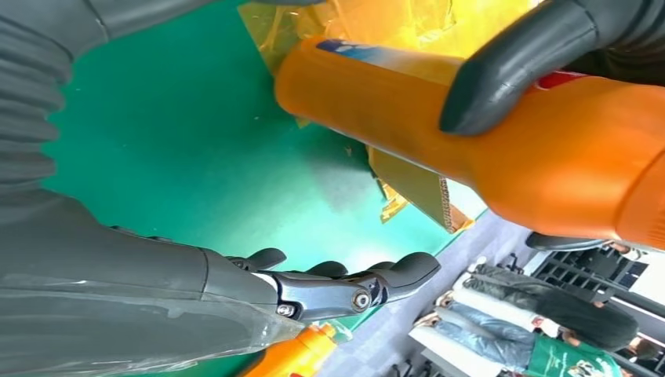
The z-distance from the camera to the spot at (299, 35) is 8 in.
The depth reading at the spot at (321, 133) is 11 in.
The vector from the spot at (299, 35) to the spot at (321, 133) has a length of 3 in.
